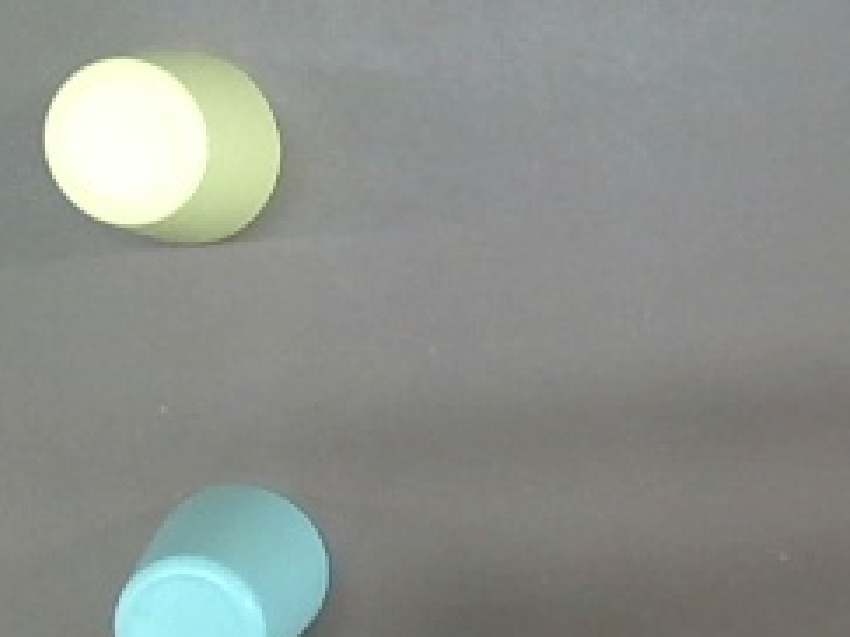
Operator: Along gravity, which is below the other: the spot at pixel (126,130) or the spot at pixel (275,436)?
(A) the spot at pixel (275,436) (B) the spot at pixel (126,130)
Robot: A
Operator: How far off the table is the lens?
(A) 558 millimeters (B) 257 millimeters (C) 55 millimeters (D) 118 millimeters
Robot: A
